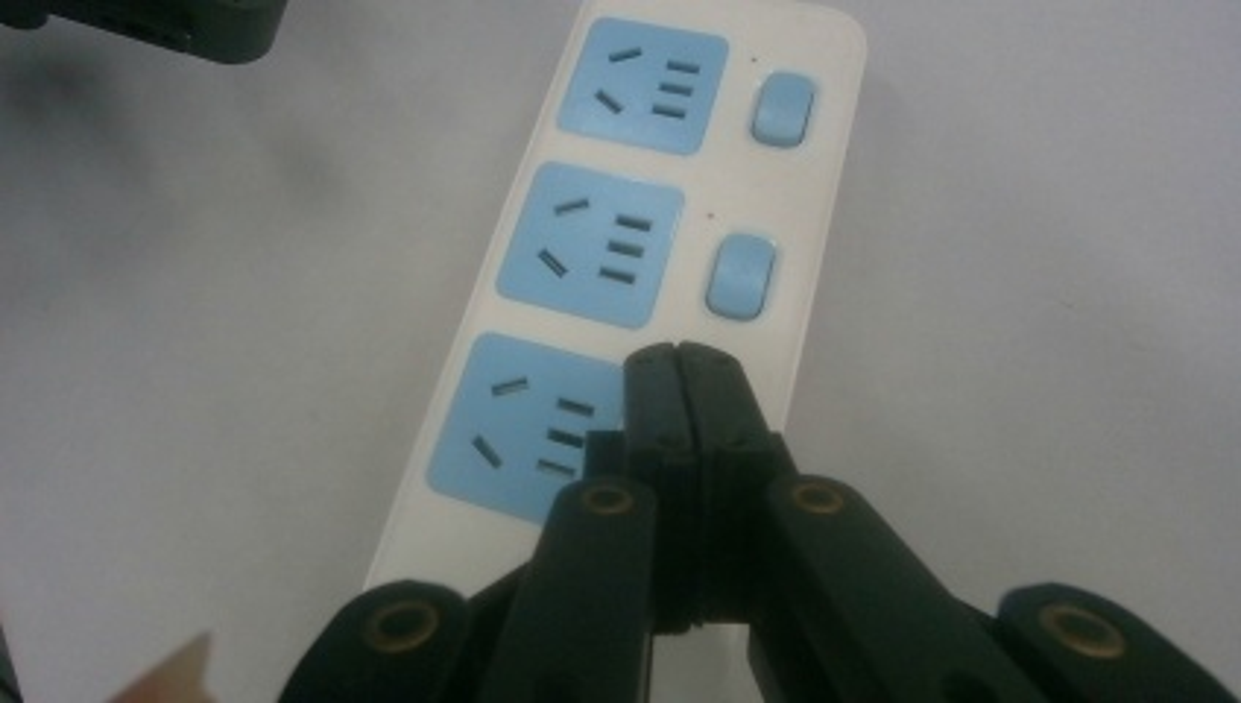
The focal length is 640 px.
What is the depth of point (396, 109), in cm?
18.7
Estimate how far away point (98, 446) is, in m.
0.164
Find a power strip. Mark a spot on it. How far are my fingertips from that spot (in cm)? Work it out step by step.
Where the fingertips would meet: at (669, 388), depth ~ 11.2 cm
Power strip: at (660, 238), depth ~ 13.6 cm
Forward = object depth - fingertip depth = 13.6 - 11.2 = 2.4 cm
Right of the fingertips ~ 0.0 cm
Down from the fingertips ~ -3.1 cm
Total distance = sqrt(forward**2 + right**2 + down**2) = sqrt(2.4**2 + 0.0**2 + (-3.1)**2) = 3.9 cm
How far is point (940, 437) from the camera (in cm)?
14.8
